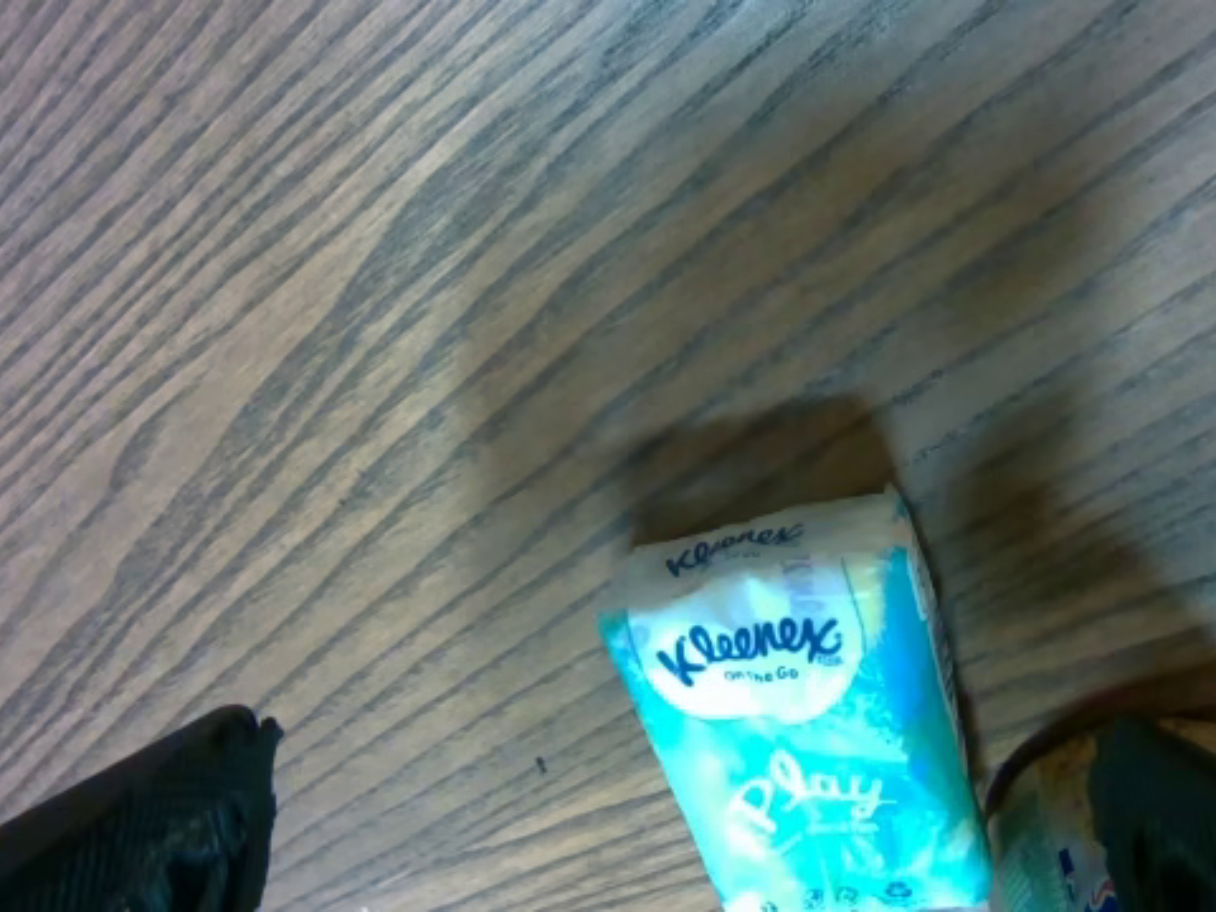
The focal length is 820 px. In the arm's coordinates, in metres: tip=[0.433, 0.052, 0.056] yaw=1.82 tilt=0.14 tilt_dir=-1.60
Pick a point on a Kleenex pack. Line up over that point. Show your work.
Kleenex pack: at (768, 624)
Spot straight below the gripper: (734, 585)
Gap right in the picture ≈ 0.006 m
Gap up in the picture ≈ -0.006 m
Picture right, in the arm's axes = (cos(yaw), sin(yaw)) = (cos(1.82), sin(1.82)) = (-0.247, 0.969)
Picture up, in the arm's axes = (-sin(yaw), cos(yaw)) = (-0.969, -0.247)
Move = gap right · picture right + gap up · picture up = 0.006 · (-0.247, 0.969) + (-0.006) · (-0.969, -0.247) = (0.004, 0.007) m
Goal = tip + move = (0.433, 0.052) + (0.004, 0.007) = (0.437, 0.059) m
Length of the move = √(0.004² + 0.007²) = 0.008 m
Lined up to begin with (within 0.02 m)? 0.008 < 0.02, so yes
